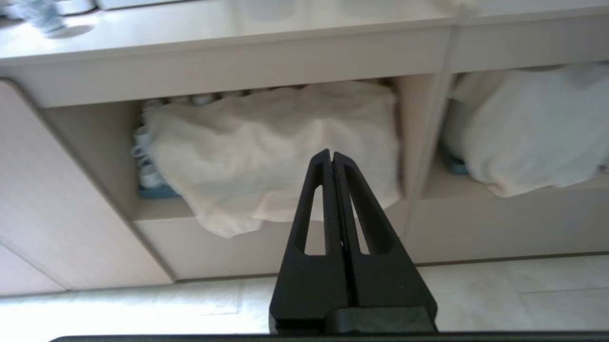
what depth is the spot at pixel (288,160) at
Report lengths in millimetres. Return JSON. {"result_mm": 842}
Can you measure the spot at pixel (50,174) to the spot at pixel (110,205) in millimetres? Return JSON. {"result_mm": 150}
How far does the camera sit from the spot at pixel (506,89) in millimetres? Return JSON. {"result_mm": 740}
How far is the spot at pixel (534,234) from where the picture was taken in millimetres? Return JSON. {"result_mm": 1009}
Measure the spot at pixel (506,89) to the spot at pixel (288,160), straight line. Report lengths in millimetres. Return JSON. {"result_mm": 567}
